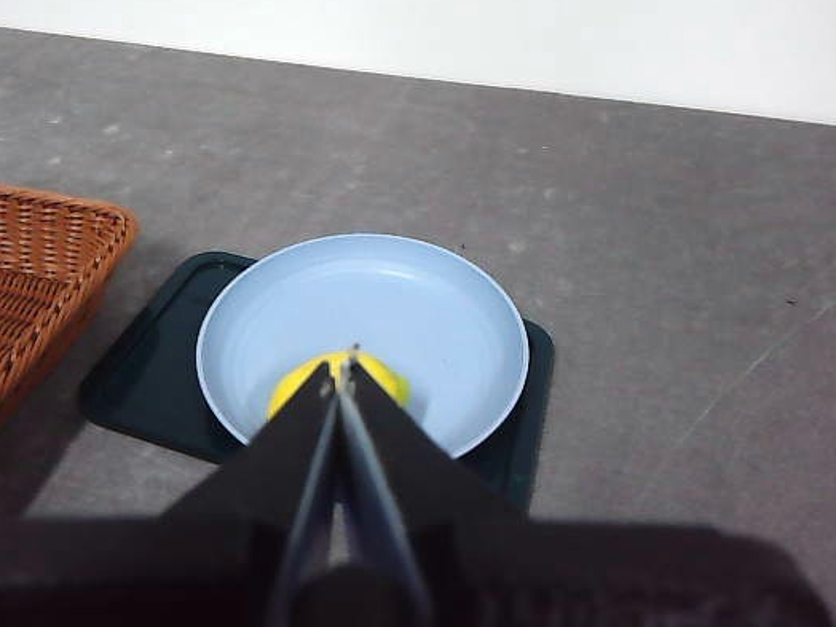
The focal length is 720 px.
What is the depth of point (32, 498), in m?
0.39
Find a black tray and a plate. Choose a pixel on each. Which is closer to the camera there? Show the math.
Black tray: pixel (142, 394), depth ≈ 43.5 cm
Plate: pixel (406, 299), depth ≈ 48.4 cm
Compare the depths: 43.5 < 48.4
Closer: black tray
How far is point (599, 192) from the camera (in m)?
0.60
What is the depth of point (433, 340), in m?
0.46
